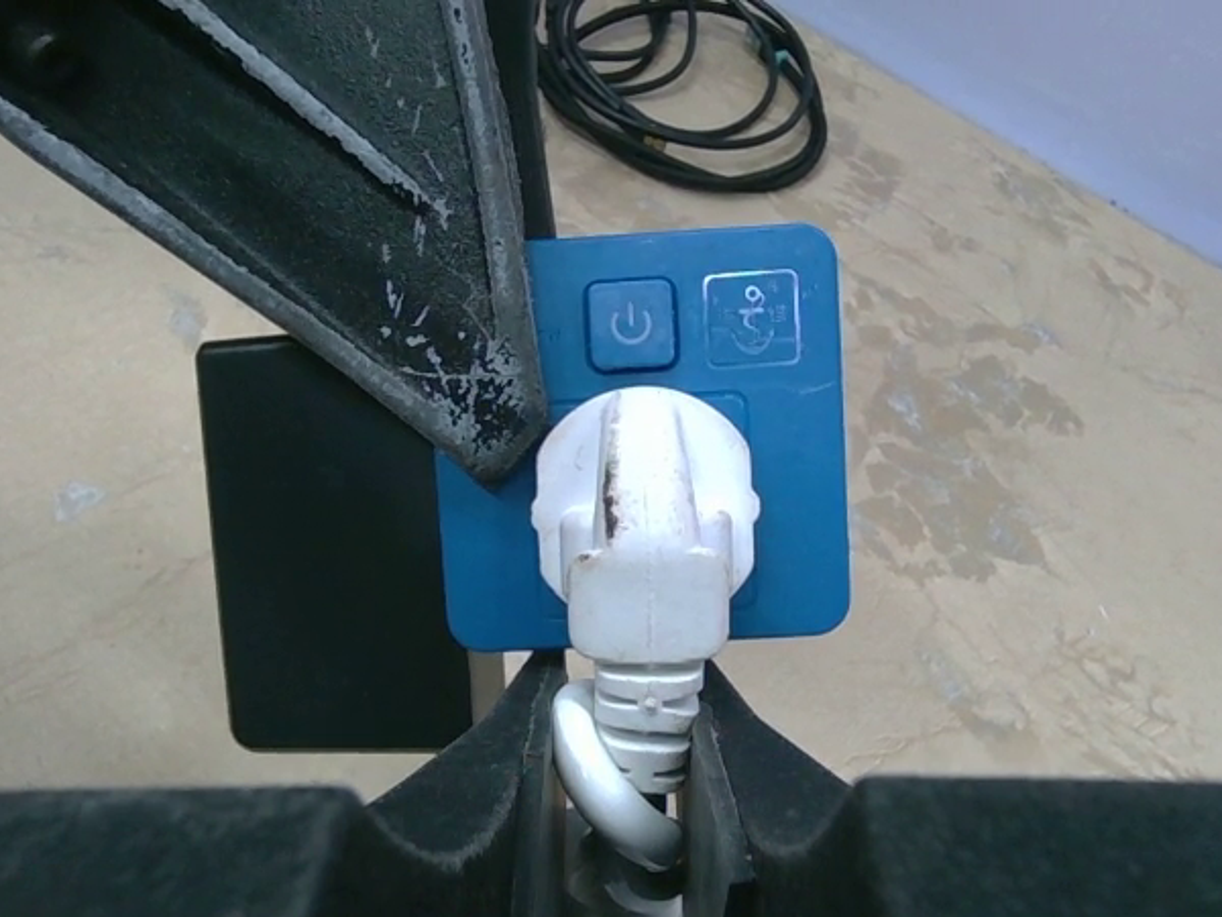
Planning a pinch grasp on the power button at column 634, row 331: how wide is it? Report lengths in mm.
12 millimeters

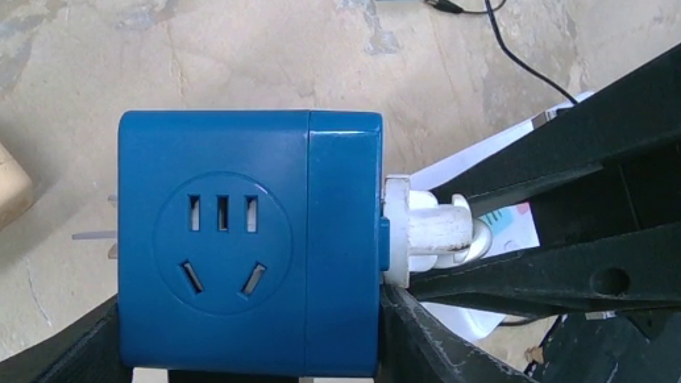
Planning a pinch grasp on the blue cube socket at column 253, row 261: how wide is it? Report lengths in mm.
57 millimeters

